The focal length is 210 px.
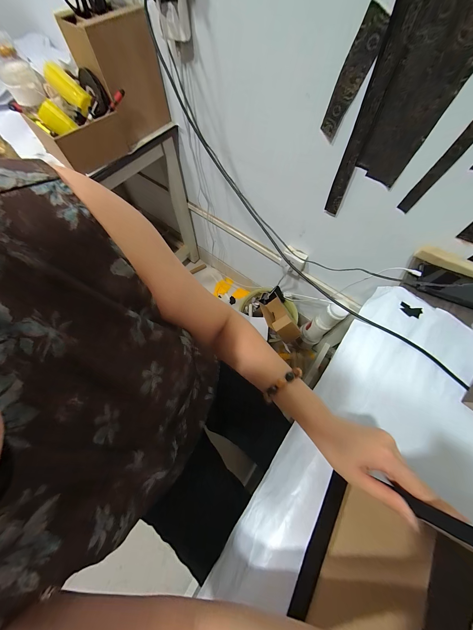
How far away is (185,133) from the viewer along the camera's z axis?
2.369 ft

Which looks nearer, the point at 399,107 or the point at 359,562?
the point at 359,562

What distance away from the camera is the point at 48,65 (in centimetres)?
53.9

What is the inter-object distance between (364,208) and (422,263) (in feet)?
0.634

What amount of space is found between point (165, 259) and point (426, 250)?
1.893 ft

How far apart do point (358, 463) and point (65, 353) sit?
12.65 inches

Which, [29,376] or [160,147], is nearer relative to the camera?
[29,376]

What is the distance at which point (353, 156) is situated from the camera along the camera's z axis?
474 millimetres

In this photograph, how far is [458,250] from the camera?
0.481 m

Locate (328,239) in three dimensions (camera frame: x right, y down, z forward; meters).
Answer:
(0.302, -0.247, 0.689)

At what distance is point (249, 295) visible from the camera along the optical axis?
1.019 m

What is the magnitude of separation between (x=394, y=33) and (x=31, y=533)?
0.742 metres

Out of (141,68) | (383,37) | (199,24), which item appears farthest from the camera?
(141,68)

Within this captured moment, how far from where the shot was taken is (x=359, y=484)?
25.1cm

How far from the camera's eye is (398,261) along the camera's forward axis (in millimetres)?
583

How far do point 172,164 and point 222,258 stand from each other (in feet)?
1.658

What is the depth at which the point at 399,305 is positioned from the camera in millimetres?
460

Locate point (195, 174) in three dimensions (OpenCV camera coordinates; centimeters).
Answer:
(-16.6, -56.4, 84.4)

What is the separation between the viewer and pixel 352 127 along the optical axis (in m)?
0.442

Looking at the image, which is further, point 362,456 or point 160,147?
point 160,147

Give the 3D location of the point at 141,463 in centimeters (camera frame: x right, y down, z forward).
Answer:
(-10.2, 16.0, 22.6)

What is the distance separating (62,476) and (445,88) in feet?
2.307

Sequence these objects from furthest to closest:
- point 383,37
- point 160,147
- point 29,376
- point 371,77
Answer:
point 160,147
point 371,77
point 383,37
point 29,376
